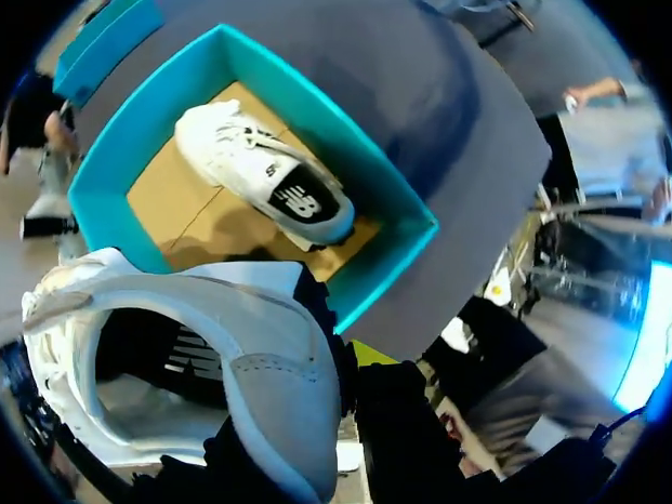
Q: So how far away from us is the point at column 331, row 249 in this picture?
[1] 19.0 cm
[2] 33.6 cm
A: 2
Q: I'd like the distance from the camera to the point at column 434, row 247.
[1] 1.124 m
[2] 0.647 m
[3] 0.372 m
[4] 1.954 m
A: 3
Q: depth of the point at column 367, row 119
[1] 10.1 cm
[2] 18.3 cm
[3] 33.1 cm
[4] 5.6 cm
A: 3
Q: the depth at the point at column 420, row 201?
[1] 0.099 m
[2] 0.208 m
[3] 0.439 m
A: 2
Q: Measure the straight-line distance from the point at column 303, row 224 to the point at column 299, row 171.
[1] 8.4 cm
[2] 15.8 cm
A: 1
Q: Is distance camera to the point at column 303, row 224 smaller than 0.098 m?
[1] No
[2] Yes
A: 1
